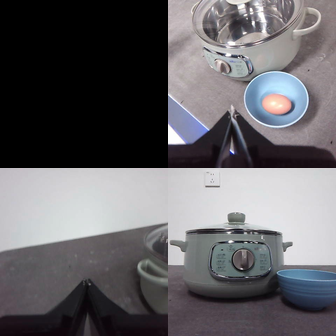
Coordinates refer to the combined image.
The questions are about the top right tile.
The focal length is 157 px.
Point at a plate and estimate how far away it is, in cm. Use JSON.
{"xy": [252, 101], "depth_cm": 34.2}
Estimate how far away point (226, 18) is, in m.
0.44
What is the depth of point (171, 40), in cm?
56.7
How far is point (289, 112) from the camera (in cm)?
32.6
